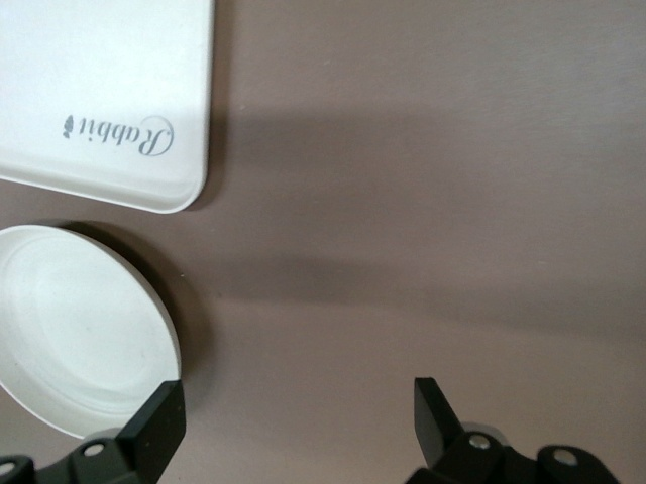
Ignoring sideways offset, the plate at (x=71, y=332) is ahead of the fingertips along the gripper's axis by 171 mm.
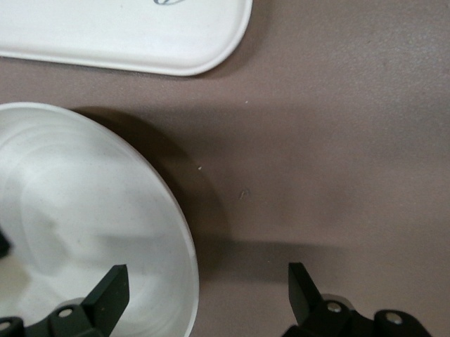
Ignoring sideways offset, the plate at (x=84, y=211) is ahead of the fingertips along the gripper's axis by 30 mm.
